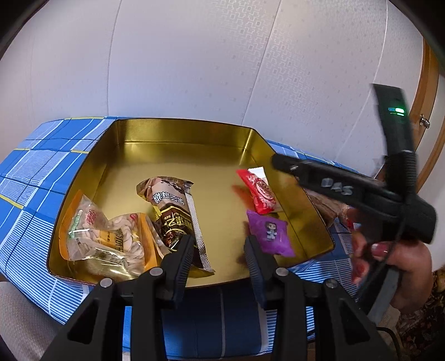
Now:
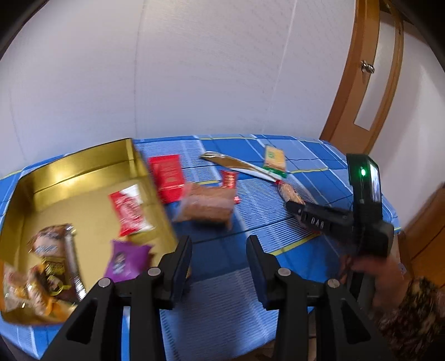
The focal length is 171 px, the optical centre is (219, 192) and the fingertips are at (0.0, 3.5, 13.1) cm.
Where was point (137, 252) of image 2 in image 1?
[284, 225]
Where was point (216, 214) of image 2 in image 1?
[328, 213]
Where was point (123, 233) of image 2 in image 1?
[264, 210]
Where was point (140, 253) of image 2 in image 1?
[285, 227]
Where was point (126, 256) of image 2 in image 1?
[275, 226]
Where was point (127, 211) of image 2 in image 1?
[262, 190]
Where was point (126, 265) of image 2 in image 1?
[277, 234]
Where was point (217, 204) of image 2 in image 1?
[329, 206]
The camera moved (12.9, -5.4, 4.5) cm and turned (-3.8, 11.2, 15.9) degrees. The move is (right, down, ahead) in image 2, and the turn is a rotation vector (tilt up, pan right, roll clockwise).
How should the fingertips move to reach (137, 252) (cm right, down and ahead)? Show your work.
Same point in image 1: (284, 225)
Lens distortion: too large to triangulate
Depth by eye: about 15.6 cm
Right of the camera: about -8.6 cm
Down from the camera: about 6.2 cm
Offset = (right, down, depth) - fingertips = (-8.6, 6.2, 15.6) - (0.0, 3.5, 13.1) = (-8.6, 2.7, 2.5) cm
Between the fingers? no
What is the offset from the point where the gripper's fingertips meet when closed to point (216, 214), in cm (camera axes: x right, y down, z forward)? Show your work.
Same point in image 1: (328, 213)
Lens distortion: too large to triangulate
Depth by eye: about 22.0 cm
Right of the camera = (x - centre x) * depth / focal length = (216 - 219) * 22.0 / 171 = -0.4 cm
Down from the camera = (y - centre y) * depth / focal length = (214 - 192) * 22.0 / 171 = 2.8 cm
Offset = (right, down, depth) - fingertips = (-0.4, 2.8, 22.0) - (0.0, 3.5, 13.1) = (-0.4, -0.7, 8.9) cm
Between the fingers? no
